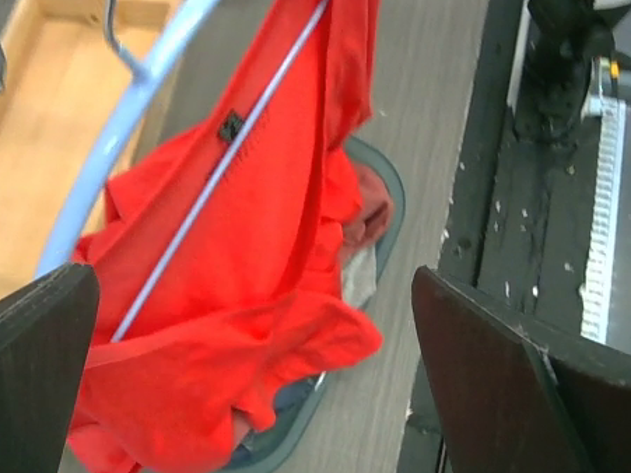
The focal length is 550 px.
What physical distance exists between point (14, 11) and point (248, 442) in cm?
70.1

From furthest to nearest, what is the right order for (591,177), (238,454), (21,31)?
(21,31)
(591,177)
(238,454)

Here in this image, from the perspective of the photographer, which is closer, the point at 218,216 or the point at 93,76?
the point at 218,216

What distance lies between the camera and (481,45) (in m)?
0.70

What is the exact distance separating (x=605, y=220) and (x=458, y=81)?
0.751ft

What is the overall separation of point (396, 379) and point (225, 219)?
31.0 centimetres

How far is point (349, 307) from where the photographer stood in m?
0.47

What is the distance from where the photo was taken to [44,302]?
11.0 centimetres

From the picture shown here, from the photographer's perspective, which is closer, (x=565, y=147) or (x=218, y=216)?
(x=218, y=216)

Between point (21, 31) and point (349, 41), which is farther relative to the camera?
point (21, 31)

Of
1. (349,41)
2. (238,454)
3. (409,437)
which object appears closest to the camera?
(349,41)

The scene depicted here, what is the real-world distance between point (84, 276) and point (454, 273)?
1.715ft

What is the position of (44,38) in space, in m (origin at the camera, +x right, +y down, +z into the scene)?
(-0.384, -0.280, 0.731)

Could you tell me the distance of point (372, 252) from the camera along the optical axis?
53.1 centimetres

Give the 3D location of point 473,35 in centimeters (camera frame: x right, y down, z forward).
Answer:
(20.0, -25.5, 70.4)

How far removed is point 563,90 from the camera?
2.121 ft

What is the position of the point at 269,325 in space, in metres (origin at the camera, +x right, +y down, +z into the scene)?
(-0.035, 0.066, 0.410)

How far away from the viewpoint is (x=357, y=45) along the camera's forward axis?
0.33 m

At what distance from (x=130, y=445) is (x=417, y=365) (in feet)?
1.07

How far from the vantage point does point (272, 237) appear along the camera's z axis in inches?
14.94

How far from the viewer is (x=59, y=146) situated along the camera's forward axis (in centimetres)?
67.1

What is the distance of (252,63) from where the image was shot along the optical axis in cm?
28.2

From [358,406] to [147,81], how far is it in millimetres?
441
